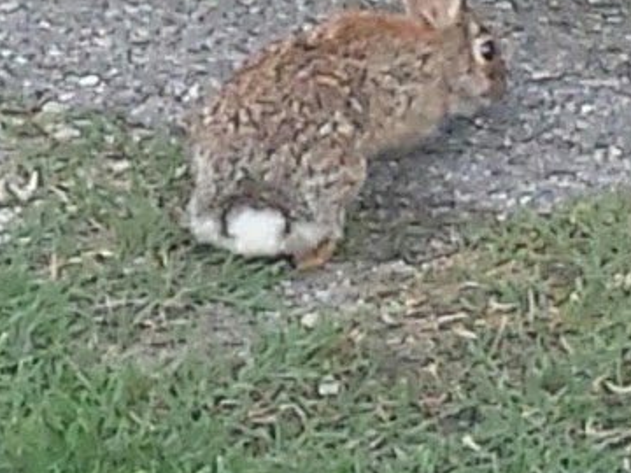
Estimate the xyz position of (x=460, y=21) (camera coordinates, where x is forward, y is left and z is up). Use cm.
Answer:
(403, -20, 30)

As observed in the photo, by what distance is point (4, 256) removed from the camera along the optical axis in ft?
11.9

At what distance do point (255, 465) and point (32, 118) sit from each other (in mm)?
978

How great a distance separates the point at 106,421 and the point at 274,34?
1194 mm

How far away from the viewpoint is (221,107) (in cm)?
368

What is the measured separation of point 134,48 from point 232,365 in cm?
97

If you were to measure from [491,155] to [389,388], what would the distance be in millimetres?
704

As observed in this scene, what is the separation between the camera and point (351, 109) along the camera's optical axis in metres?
3.73

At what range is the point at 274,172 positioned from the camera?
3.57 metres

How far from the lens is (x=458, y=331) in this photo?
3.44 m

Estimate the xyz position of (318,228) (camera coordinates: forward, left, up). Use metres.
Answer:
(3.59, 0.00, 0.01)

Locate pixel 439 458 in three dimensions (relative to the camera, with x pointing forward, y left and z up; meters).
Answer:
(3.20, -0.14, -0.24)

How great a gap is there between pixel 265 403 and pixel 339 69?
650 mm

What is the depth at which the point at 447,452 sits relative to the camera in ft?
10.5

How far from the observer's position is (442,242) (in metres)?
3.69

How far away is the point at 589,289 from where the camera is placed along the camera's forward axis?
11.6 ft

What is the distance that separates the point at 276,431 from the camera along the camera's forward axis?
3.26 meters
